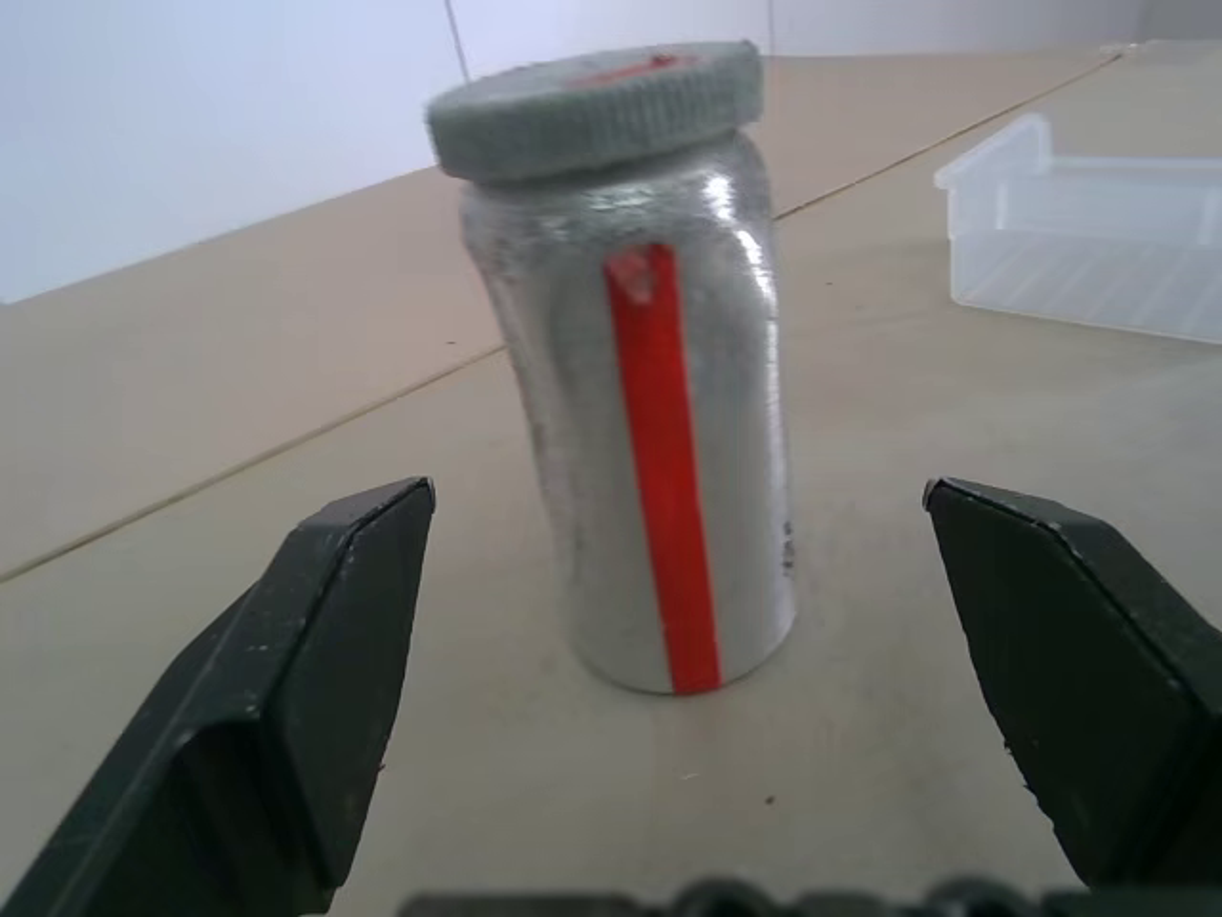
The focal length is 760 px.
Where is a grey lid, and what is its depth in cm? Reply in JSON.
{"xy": [594, 111], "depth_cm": 9.8}
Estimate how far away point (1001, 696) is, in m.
0.085
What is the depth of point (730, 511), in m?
0.134
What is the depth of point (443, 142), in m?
0.105
